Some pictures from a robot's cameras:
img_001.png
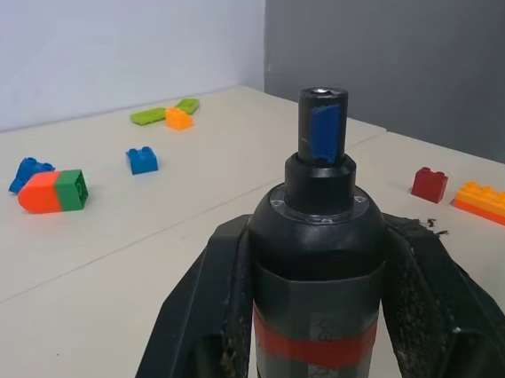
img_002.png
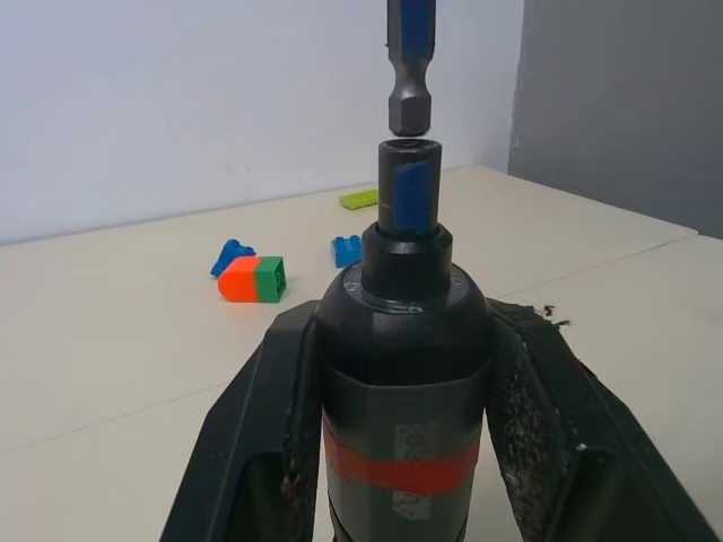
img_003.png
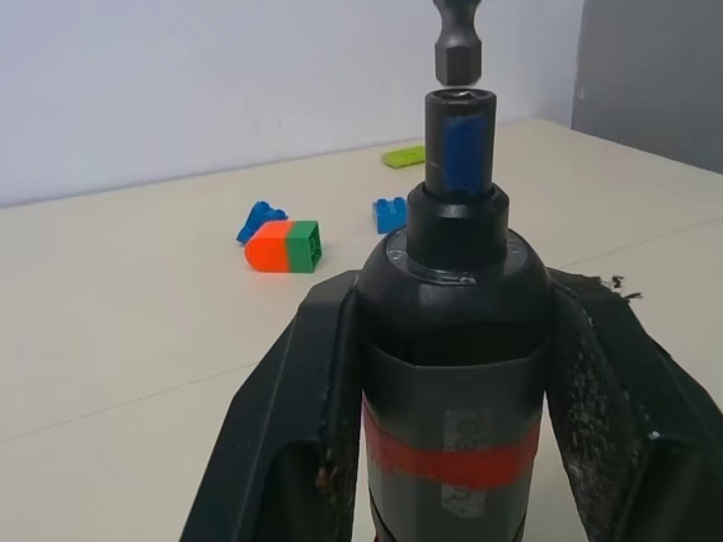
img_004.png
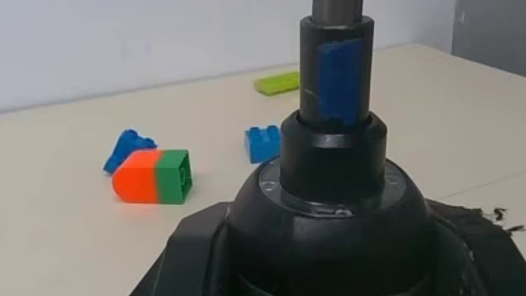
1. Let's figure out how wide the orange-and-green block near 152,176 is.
That'd be about 2.2 in.
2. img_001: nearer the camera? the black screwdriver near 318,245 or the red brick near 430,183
The black screwdriver is nearer the lens.
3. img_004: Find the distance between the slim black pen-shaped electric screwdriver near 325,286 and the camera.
Approximately 2.9 in.
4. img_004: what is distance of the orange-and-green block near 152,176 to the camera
I'd estimate 14.5 in.
